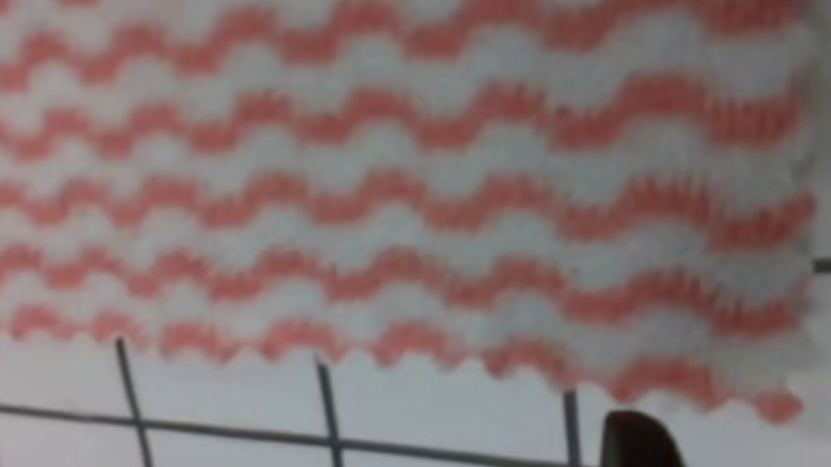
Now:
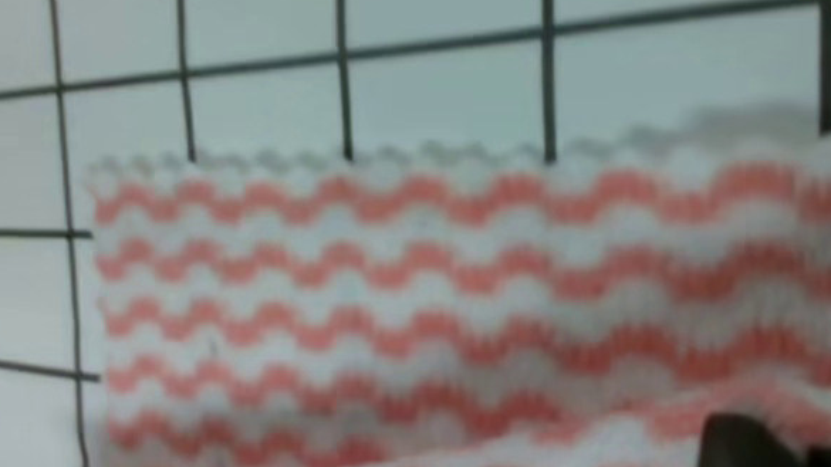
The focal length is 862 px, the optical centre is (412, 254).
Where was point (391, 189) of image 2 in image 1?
out of view
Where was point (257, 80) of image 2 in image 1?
out of view
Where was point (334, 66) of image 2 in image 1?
out of view
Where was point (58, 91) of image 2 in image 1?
out of view
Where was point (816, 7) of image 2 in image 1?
out of view
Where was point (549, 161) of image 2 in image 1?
out of view
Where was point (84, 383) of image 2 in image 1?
out of view
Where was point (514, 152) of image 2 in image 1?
out of view
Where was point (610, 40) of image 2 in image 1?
out of view
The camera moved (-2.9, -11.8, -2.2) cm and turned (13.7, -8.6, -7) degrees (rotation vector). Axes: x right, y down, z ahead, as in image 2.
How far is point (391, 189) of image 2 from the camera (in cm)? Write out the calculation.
Same point in image 1: out of view, so can't triangulate
Depth ≈ 18.4 cm
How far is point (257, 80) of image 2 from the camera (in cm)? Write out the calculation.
Same point in image 1: out of view, so can't triangulate
Depth ≈ 20.2 cm
